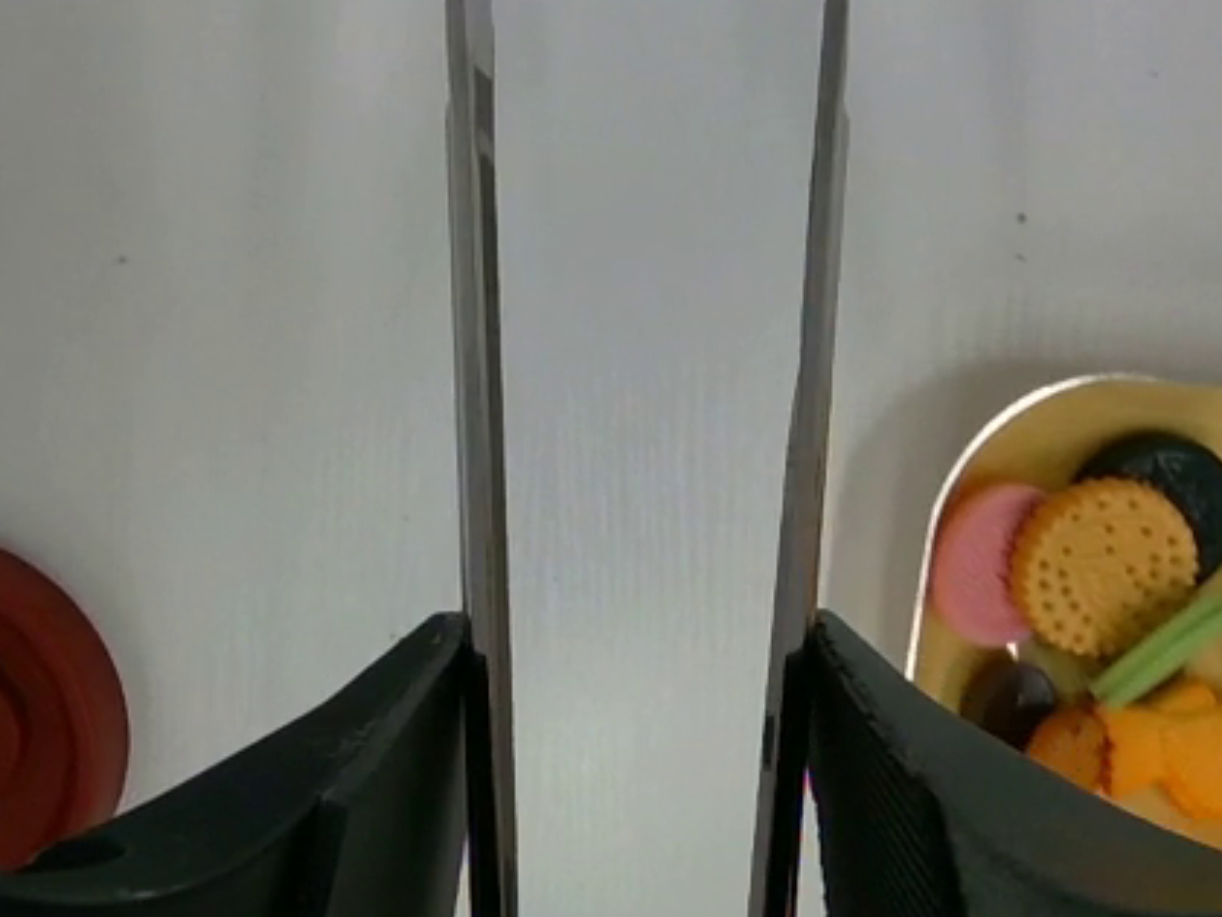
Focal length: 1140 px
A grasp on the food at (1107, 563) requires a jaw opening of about 4.8 cm.
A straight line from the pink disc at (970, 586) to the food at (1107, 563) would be 3.5 cm long.
